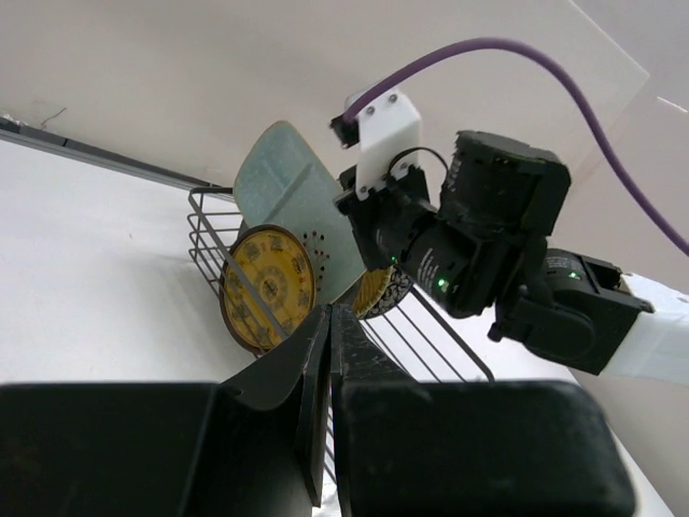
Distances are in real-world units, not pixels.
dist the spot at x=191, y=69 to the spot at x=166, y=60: 3.6 centimeters
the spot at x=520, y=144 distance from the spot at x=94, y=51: 61.8 centimeters
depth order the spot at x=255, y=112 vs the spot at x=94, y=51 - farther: the spot at x=255, y=112
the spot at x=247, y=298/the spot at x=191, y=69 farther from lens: the spot at x=191, y=69
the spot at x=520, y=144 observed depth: 27.0 centimeters
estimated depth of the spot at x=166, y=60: 62.6 centimeters
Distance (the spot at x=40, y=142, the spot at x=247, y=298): 43.2 centimeters
